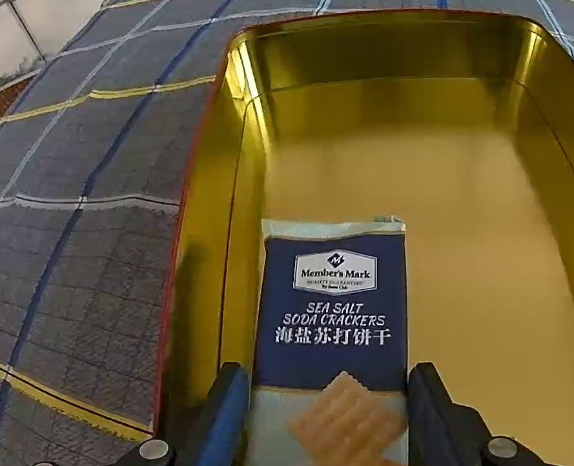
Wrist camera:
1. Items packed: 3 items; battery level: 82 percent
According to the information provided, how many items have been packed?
3 items
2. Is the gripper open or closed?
Open, with its fingers apart.
3. Between the point at (308, 359) and the point at (472, 164), which is nearer the lens?
the point at (308, 359)
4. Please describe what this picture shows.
The picture shows a navy and pale packet of sea salt soda crackers in a shiny gold-coloured tray on a dark checked cloth, with two dark gripper fingers at the bottom edge.
5. How distant is the point at (120, 8) from the point at (220, 46) in inches? Round it.
10in
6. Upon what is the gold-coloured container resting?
The gold-coloured container is resting on a dark checked cloth.
